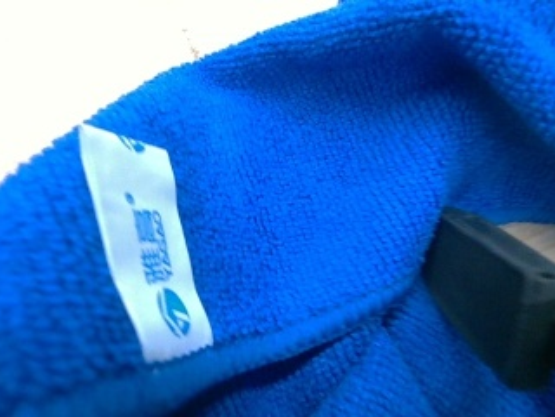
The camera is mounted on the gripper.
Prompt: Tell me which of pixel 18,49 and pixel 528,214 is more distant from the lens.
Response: pixel 18,49

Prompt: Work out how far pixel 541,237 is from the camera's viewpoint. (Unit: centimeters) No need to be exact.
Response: 11

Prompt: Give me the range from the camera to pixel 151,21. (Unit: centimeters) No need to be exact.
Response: 16

